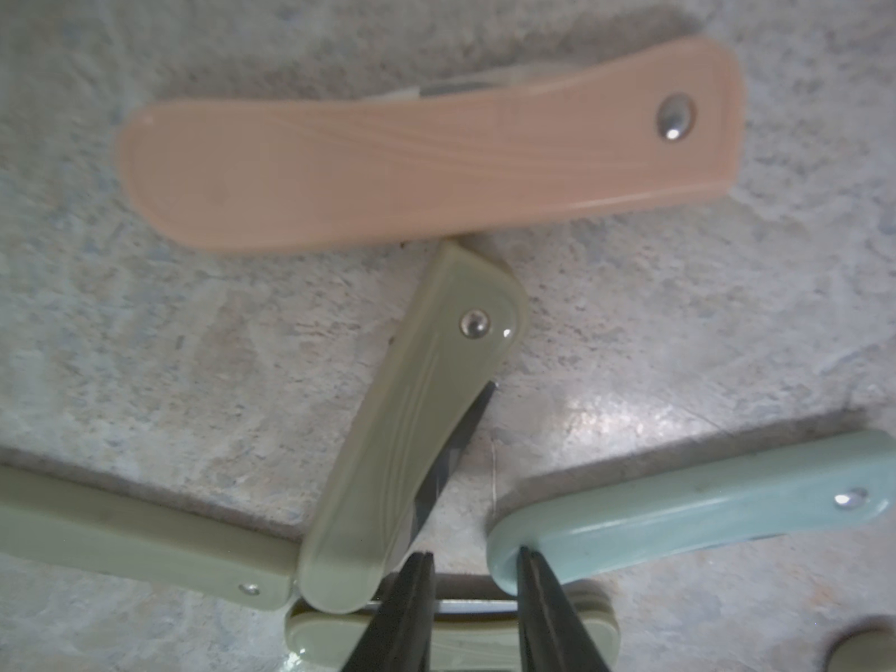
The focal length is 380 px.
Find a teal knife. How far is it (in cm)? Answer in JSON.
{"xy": [700, 511], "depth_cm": 8.9}
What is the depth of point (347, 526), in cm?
9.3
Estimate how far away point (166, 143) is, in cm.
5.8
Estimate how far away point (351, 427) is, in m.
0.087
